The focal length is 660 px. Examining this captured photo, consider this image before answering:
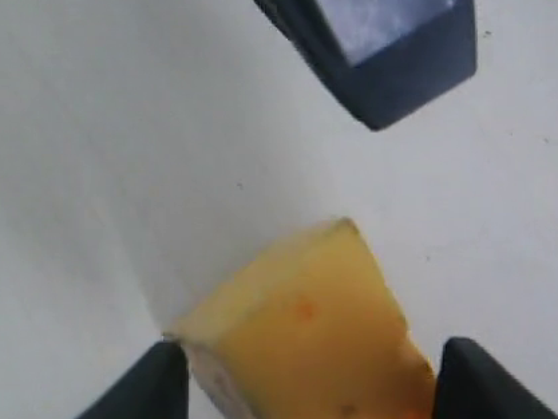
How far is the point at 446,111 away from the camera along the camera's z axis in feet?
0.57

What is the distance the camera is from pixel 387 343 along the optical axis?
0.12 meters

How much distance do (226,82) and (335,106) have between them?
29mm

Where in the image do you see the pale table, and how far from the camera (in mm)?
(14, 119), 167 mm

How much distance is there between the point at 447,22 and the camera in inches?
3.66

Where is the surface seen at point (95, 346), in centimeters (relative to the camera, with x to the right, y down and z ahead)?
(-3.9, 3.0, 14.6)

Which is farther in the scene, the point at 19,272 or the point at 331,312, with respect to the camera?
the point at 19,272

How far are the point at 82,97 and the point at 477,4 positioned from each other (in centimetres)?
11.2

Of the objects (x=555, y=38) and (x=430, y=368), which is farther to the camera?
(x=555, y=38)

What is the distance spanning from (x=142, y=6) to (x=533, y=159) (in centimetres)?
11.2

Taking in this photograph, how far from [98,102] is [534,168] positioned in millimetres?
112

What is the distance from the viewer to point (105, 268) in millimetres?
153

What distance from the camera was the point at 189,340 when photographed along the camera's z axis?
0.12 metres

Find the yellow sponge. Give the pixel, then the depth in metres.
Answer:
[313,321], 0.113 metres

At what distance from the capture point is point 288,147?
16.7 cm

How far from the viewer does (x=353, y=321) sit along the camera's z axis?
0.379ft

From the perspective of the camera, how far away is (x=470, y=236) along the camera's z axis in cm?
15.9

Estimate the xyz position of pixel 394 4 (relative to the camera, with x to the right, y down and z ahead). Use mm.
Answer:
(16, -28, 90)
